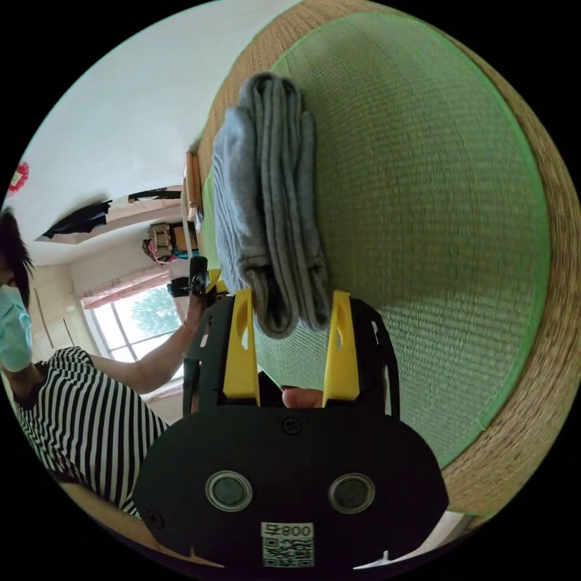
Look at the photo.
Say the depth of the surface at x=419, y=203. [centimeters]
Estimated at 7.9 cm.
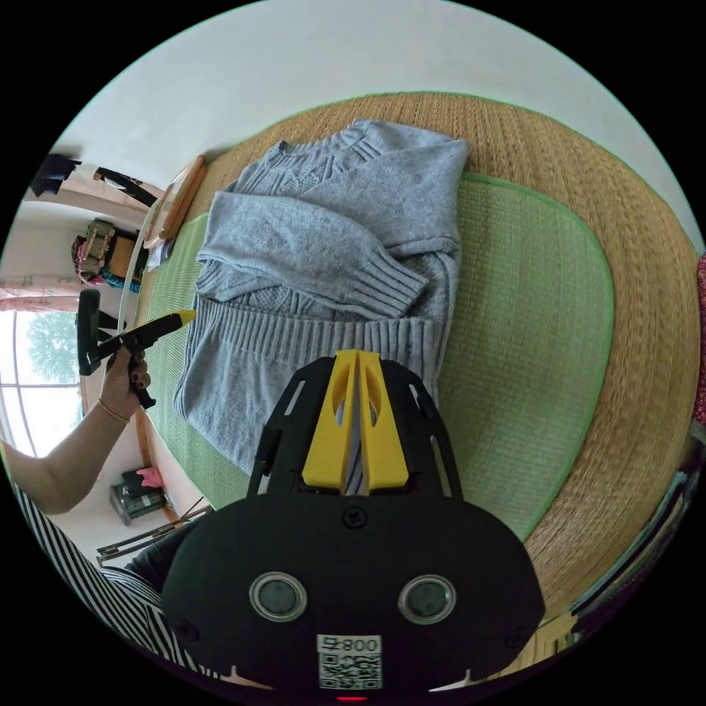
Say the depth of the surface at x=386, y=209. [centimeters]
Estimated at 17.3 cm.
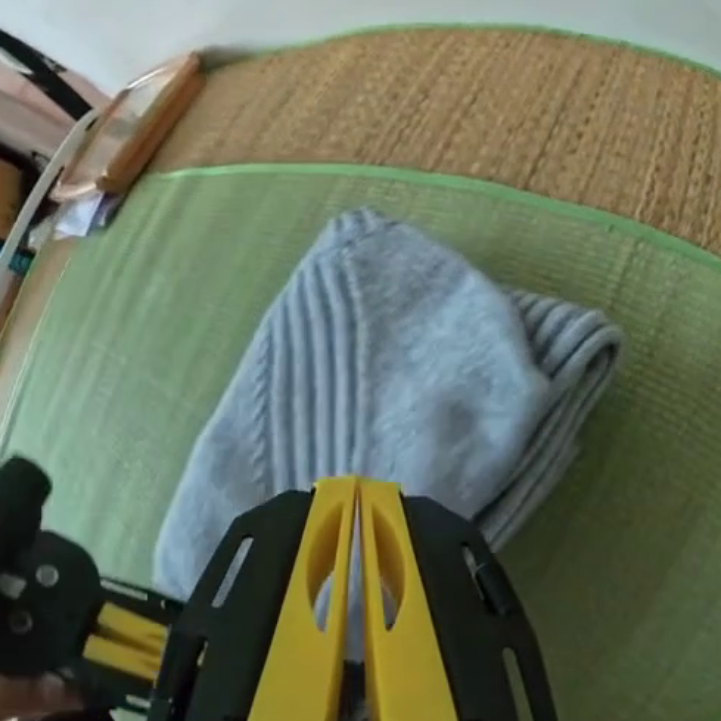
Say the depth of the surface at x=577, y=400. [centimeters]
Estimated at 18.8 cm.
